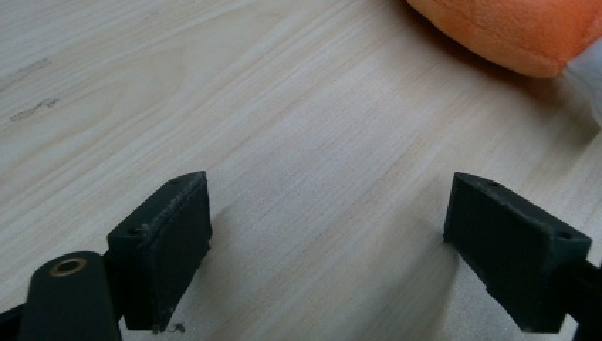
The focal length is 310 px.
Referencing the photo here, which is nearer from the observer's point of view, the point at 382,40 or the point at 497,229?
the point at 497,229

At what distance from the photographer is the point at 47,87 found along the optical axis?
139mm

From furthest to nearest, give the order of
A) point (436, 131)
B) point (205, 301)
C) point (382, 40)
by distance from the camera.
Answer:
point (382, 40) → point (436, 131) → point (205, 301)

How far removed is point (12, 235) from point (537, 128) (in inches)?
8.02

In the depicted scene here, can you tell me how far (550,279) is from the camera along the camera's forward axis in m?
0.063

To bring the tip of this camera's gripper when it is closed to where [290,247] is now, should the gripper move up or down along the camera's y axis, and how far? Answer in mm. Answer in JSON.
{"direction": "down", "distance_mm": 19}

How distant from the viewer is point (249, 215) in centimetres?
11.0

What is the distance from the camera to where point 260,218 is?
10.9 cm

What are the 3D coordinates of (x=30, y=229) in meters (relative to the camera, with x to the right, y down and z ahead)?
(-0.096, 0.021, 0.108)

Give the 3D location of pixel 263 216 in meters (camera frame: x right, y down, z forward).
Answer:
(-0.013, 0.016, 0.109)

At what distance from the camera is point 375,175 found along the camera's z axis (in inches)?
4.59

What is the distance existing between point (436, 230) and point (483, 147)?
43 millimetres

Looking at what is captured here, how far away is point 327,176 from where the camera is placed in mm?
117

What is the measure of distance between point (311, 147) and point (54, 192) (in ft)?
0.323

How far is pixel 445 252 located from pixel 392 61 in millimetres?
89

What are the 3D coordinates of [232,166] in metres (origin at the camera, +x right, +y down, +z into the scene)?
(-0.027, -0.001, 0.119)

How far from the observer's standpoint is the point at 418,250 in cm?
10.4

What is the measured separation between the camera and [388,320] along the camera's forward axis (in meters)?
0.094

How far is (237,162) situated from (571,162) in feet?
0.425

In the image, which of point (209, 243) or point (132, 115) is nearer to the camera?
point (209, 243)

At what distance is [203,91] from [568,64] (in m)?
0.142

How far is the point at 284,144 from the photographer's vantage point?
0.405 ft

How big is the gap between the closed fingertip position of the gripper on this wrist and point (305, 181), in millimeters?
9

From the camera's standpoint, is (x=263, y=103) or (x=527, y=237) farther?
(x=263, y=103)

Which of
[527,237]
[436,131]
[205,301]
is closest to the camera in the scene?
[527,237]

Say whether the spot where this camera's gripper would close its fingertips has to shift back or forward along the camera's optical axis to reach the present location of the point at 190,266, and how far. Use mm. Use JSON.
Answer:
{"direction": "back", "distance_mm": 34}

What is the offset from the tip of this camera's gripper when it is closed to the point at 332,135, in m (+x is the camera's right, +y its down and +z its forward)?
(0.003, -0.022, 0.011)
